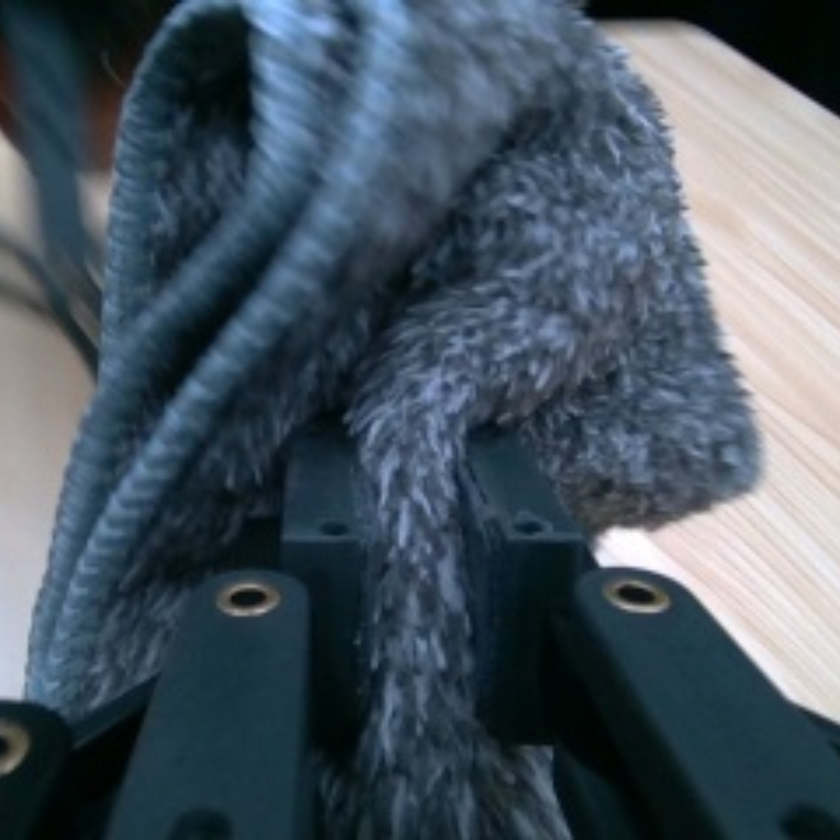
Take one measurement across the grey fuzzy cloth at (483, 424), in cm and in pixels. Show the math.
Actual size: about 8.8 cm
Endpoints: (103, 357), (758, 473)
Apparent size = sqrt((758 - 103)^2 + (473 - 357)^2) = 665 px
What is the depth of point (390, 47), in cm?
7.5
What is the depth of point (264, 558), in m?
0.084
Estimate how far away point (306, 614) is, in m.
0.066
